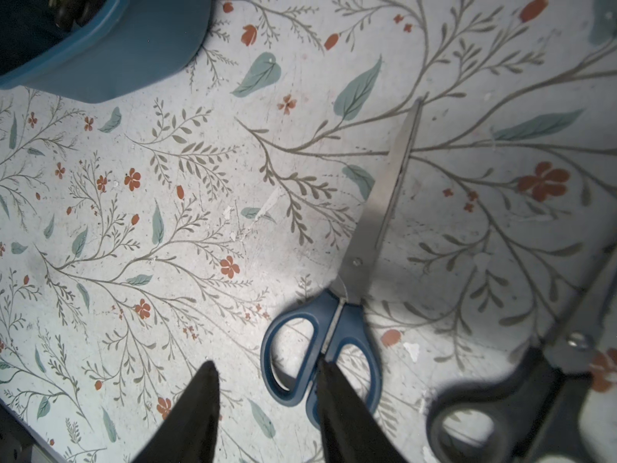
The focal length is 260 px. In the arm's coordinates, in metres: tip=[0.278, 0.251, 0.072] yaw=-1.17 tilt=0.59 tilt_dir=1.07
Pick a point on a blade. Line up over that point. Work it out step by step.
Blade: at (350, 286)
Spot straight below the gripper: (309, 323)
Error right in the image ≈ 0.022 m
Error up in the image ≈ 0.021 m
Image right, in the arm's axes = (cos(yaw), sin(yaw)) = (cos(-1.17), sin(-1.17)) = (0.390, -0.921)
Image up, in the arm's axes = (-sin(yaw), cos(yaw)) = (0.921, 0.390)
Move = error right × image right + error up × image up = 0.022 × (0.390, -0.921) + 0.021 × (0.921, 0.390) = (0.028, -0.012) m
Target = tip + move = (0.278, 0.251) + (0.028, -0.012) = (0.306, 0.239) m
Distance to move = √(0.028² + (-0.012)²) = 0.030 m
Lined up to begin with (within 0.02 m)? 0.030 ≥ 0.02, so no
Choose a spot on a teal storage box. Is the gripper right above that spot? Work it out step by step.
Teal storage box: at (140, 41)
Spot straight below the gripper: (309, 323)
Error right in the image ≈ -0.083 m
Error up in the image ≈ 0.143 m
Image right, in the arm's axes = (cos(yaw), sin(yaw)) = (cos(-1.17), sin(-1.17)) = (0.390, -0.921)
Image up, in the arm's axes = (-sin(yaw), cos(yaw)) = (0.921, 0.390)
Move = error right × image right + error up × image up = -0.083 × (0.390, -0.921) + 0.143 × (0.921, 0.390) = (0.099, 0.132) m
Target = tip + move = (0.278, 0.251) + (0.099, 0.132) = (0.377, 0.383) m
Distance to move = √(0.099² + 0.132²) = 0.165 m
Lined up (within 0.02 m)? 0.165 ≥ 0.02, so no
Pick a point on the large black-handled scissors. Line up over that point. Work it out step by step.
Large black-handled scissors: at (533, 406)
Spot straight below the gripper: (309, 323)
Error right in the image ≈ 0.097 m
Error up in the image ≈ -0.020 m
Image right, in the arm's axes = (cos(yaw), sin(yaw)) = (cos(-1.17), sin(-1.17)) = (0.390, -0.921)
Image up, in the arm's axes = (-sin(yaw), cos(yaw)) = (0.921, 0.390)
Move = error right × image right + error up × image up = 0.097 × (0.390, -0.921) + (-0.020) × (0.921, 0.390) = (0.019, -0.097) m
Target = tip + move = (0.278, 0.251) + (0.019, -0.097) = (0.297, 0.154) m
Distance to move = √(0.019² + (-0.097)²) = 0.099 m
Lined up to begin with (within 0.02 m)? 0.099 ≥ 0.02, so no
